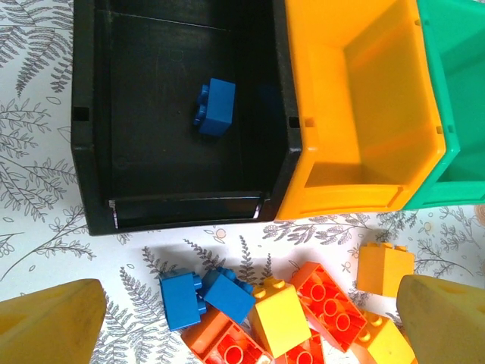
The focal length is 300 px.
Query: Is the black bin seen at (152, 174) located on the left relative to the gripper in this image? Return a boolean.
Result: True
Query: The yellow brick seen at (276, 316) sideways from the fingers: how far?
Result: Right 2.0 cm
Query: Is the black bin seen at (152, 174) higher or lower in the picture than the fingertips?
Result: Higher
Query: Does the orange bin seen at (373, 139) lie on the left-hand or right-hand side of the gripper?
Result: Right
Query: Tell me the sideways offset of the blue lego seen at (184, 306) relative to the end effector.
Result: Left 3.9 cm
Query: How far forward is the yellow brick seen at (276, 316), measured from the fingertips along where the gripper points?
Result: 7.1 cm
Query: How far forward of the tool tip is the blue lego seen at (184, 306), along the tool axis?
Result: 6.0 cm
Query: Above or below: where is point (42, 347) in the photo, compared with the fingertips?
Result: Below
